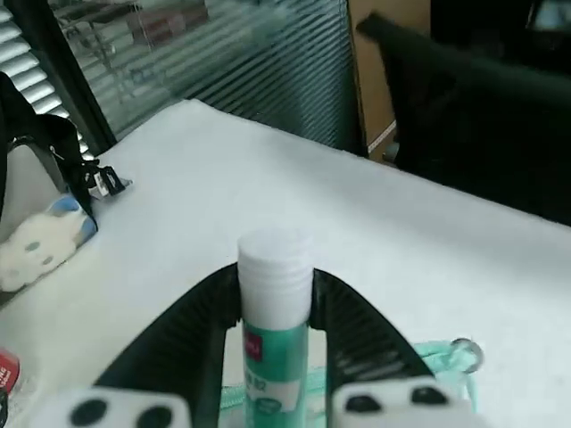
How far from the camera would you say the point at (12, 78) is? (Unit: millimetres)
596 millimetres
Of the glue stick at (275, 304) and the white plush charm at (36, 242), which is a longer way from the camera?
The white plush charm
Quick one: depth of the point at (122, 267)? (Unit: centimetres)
52.0 centimetres
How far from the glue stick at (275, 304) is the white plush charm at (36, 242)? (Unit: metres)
0.480 metres
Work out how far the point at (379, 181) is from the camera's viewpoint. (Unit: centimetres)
57.8 centimetres
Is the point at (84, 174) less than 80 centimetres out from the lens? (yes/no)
Yes
